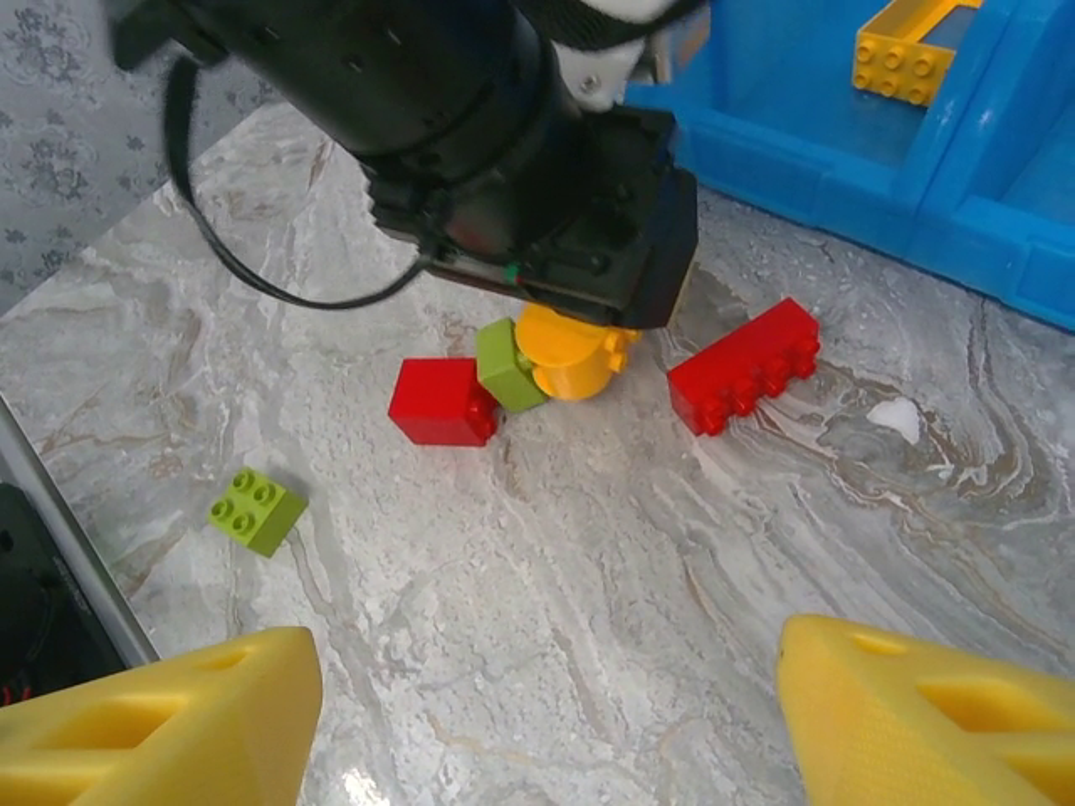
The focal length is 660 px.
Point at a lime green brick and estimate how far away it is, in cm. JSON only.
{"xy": [256, 512], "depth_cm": 30.8}
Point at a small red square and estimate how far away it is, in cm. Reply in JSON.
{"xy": [442, 407], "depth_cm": 29.5}
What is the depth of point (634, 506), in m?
0.283
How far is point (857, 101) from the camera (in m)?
0.362
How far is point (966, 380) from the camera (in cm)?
27.3
